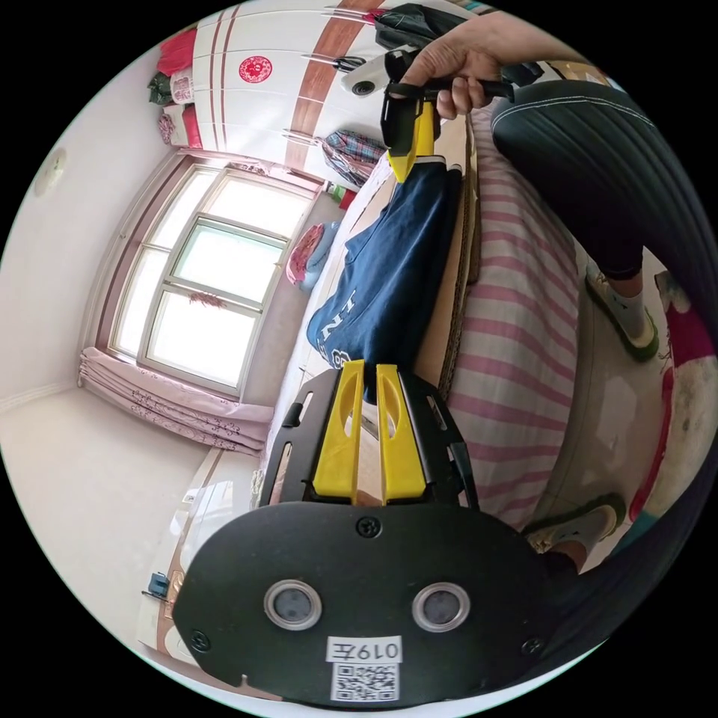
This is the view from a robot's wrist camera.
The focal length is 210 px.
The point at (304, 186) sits 2.60 meters from the camera.
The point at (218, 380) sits 2.52 meters from the camera.
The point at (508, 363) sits 0.18 meters from the camera.
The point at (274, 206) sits 2.54 meters from the camera.
